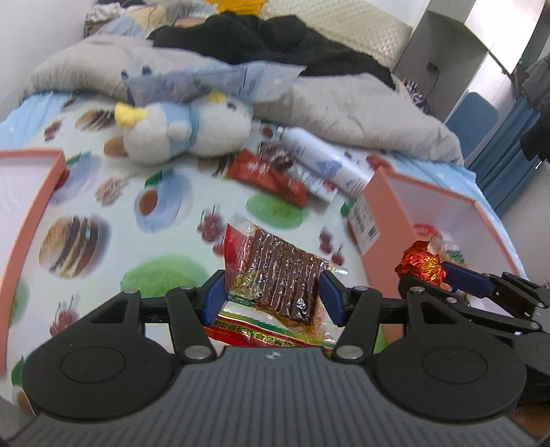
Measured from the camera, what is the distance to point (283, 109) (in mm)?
558

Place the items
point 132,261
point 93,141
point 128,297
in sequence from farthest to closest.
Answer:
point 93,141 > point 132,261 > point 128,297

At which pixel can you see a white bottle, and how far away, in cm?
(323, 154), 48.2 cm

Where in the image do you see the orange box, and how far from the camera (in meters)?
(377, 220), 0.372 meters

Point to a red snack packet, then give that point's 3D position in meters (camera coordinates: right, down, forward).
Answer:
[267, 175], at (-0.011, -0.068, 0.427)

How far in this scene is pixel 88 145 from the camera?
36.8 cm

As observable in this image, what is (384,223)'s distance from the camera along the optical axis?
356 mm

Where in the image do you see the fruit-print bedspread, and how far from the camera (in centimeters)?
[161,206], 34.6 centimeters

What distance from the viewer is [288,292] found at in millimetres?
145

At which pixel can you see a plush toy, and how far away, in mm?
(186, 134), 355 mm

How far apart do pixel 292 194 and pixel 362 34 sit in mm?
1802

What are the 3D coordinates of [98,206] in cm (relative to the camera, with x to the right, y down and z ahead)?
(-25.1, -1.4, 30.5)

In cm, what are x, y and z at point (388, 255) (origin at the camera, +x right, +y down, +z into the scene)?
(16.2, 5.6, 33.8)

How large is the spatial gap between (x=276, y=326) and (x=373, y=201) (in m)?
0.308

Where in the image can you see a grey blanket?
(344,103)

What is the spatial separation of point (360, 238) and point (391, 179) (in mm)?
114

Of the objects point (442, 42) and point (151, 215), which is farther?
point (442, 42)

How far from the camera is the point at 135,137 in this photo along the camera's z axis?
32.6cm

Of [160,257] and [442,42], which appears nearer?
[160,257]

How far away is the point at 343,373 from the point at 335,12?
202.2 centimetres

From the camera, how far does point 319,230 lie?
1.357 ft

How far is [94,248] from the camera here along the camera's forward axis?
265 mm

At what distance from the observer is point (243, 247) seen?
154mm
